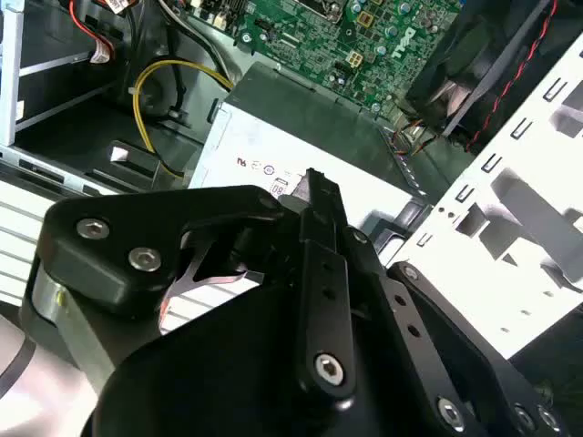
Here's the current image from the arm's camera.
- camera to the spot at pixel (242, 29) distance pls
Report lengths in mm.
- 308 mm
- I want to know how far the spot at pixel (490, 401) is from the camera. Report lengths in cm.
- 8.2 cm
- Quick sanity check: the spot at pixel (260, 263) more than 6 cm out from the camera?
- yes
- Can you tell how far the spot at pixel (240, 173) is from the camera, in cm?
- 22.3 cm
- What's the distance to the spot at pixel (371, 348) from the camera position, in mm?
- 86 mm
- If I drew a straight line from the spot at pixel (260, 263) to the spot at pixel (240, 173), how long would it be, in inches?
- 4.6 in
